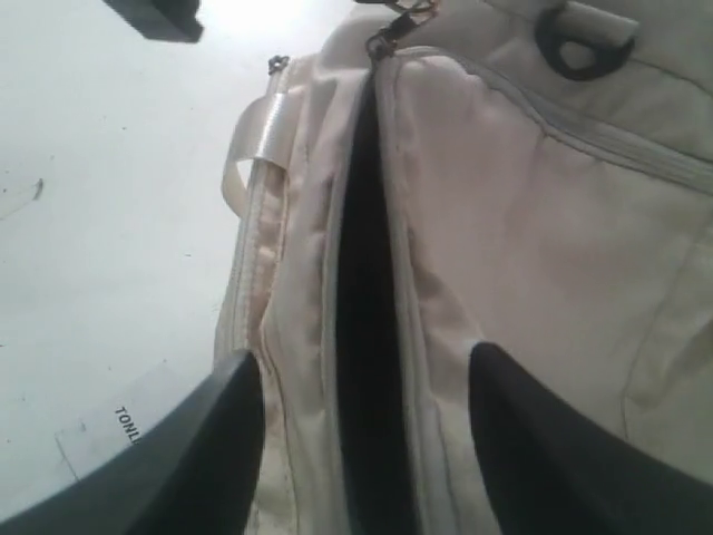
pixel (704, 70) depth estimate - 27.8 centimetres
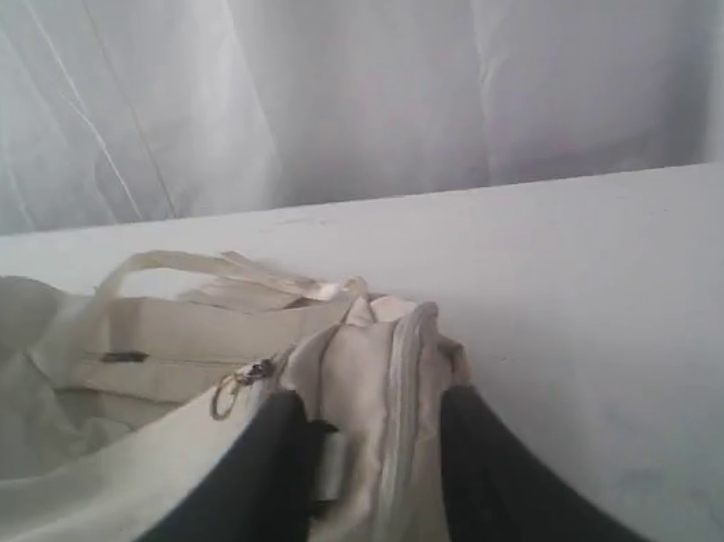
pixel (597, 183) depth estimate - 68.3 centimetres
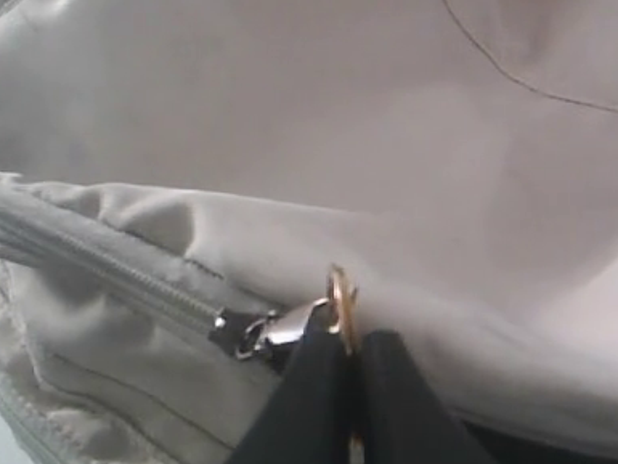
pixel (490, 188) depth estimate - 29.8 centimetres
